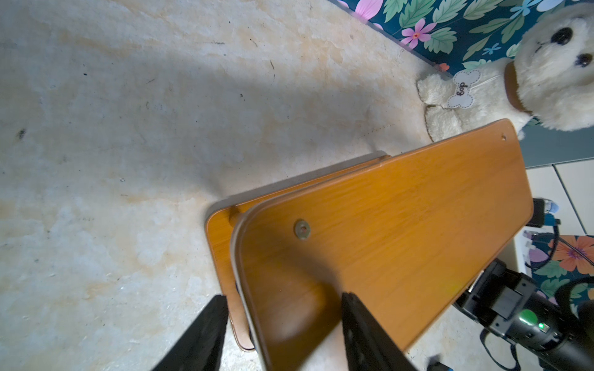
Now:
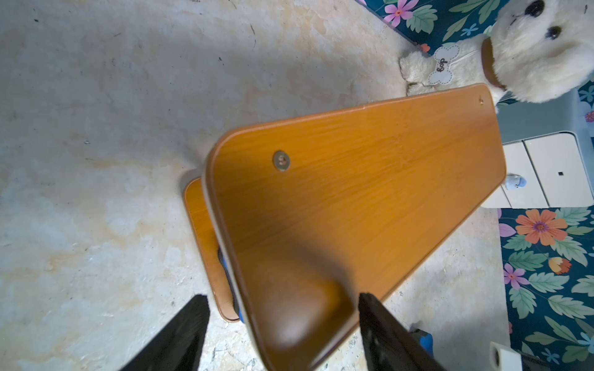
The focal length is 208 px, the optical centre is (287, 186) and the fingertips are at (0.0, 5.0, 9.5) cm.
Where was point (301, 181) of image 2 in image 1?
[319, 246]
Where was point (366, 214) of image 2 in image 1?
[384, 272]
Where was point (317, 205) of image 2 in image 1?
[335, 267]
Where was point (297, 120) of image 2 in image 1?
[317, 187]
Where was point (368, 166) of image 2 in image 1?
[386, 222]
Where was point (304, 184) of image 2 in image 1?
[323, 248]
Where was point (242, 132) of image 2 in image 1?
[267, 206]
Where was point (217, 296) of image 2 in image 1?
[234, 325]
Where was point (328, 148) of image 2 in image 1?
[347, 210]
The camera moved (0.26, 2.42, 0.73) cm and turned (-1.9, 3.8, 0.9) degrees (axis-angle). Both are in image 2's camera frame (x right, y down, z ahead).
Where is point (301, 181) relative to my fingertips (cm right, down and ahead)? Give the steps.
In image 1: (319, 246)
Lens distortion: small
Corrected for the turn = (319, 246) rotated by (1.9, -3.8, -0.9) degrees = (306, 238)
Parallax in y = 238 - 181 = 57 px
Pixels from centre = 238 - 186 = 52 px
Depth = (focal length · move down - pixels from centre · move ahead) / parallax = (208 · 2.42 - 52 · 0.73) / 57 = (503.36 - 37.96) / 57 = 465.4 / 57 = 8.2 cm
Right of the camera = (x - centre x) · depth / focal length = (301 - 287) · 8.2 / 208 = 0.6 cm
Down from the camera = (y - centre y) · depth / focal length = (181 - 186) · 8.2 / 208 = -0.2 cm
Offset = (right, down, depth) - fingertips = (0.6, -0.2, 8.2) - (0.0, 5.0, 9.5) = (0.6, -5.2, -1.3) cm
Between the fingers? no
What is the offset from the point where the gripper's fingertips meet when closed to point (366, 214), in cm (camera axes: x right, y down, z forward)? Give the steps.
In image 1: (384, 272)
Lens distortion: small, but non-square pixels can throw off triangulation
Estimated depth ≈ 10.7 cm
Right of the camera = (x - centre x) · depth / focal length = (366 - 287) · 10.7 / 208 = 4.1 cm
Down from the camera = (y - centre y) · depth / focal length = (214 - 186) · 10.7 / 208 = 1.4 cm
Offset = (right, down, depth) - fingertips = (4.1, 1.4, 10.7) - (0.0, 5.0, 9.5) = (4.1, -3.6, 1.2) cm
Between the fingers? no
